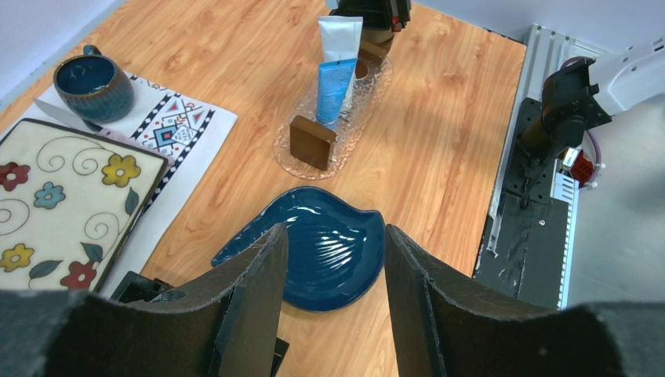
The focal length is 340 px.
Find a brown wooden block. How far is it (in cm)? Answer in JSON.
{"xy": [312, 142], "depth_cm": 44.3}
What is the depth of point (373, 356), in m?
0.405
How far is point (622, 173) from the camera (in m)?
0.557
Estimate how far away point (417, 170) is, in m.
0.520
